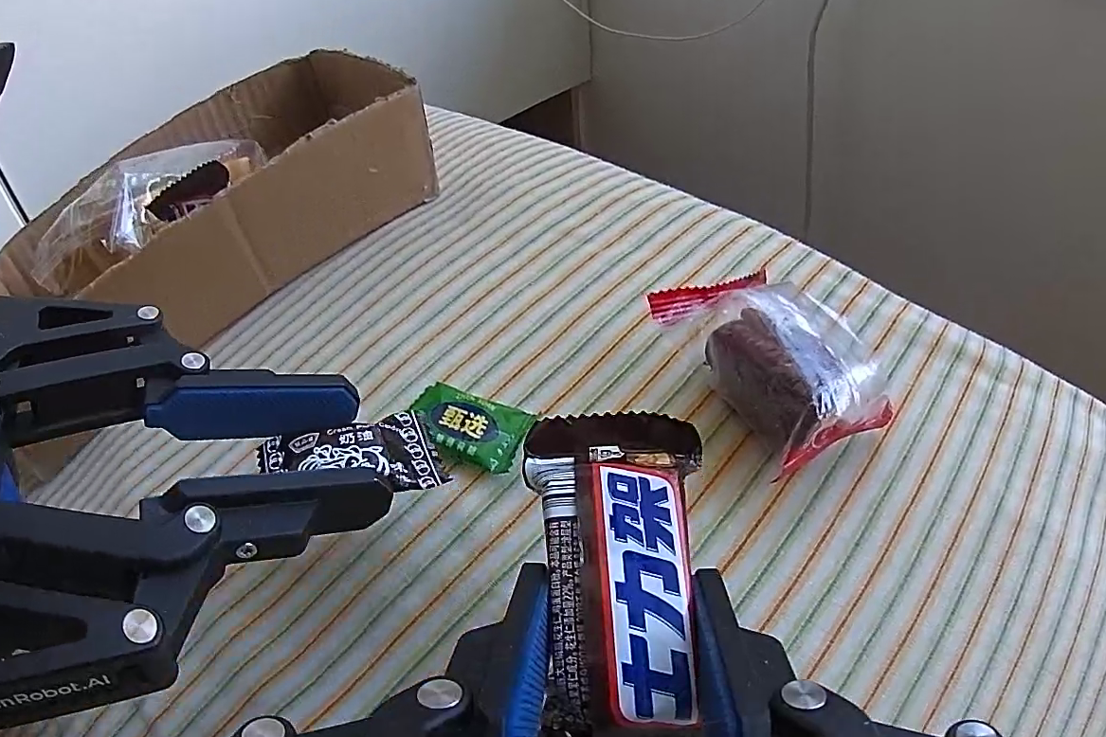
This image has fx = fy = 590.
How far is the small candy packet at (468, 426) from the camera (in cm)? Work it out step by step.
True size: about 2.3 cm
Edges: (456, 463), (478, 397)
Size in the image = sqrt((478 - 456)^2 + (463 - 397)^2) = 70 px
Depth = focal length * true size / size in the image = 590 * 2.3 / 70 = 19.4 cm
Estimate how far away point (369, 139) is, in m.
0.213
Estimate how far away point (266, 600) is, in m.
0.152
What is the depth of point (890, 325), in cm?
21.0
